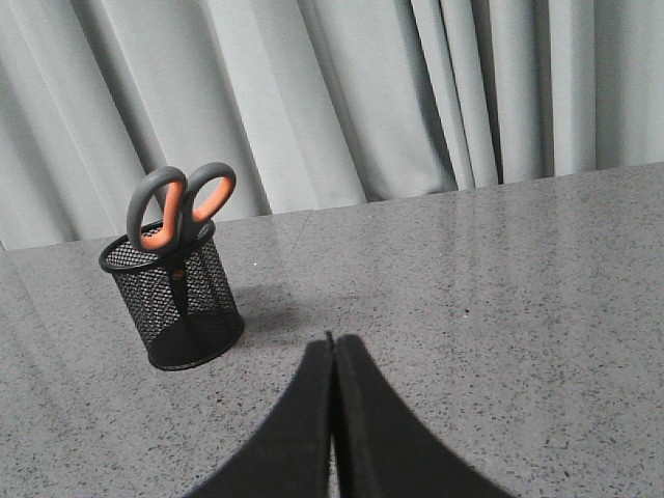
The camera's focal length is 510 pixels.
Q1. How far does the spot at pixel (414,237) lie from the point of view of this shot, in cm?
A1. 52.2cm

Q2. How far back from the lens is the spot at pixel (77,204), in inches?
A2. 29.5in

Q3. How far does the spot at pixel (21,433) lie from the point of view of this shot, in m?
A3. 0.375m

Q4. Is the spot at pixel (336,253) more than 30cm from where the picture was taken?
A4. yes

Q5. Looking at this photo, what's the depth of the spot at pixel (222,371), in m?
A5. 0.387m

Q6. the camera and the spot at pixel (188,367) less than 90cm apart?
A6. yes

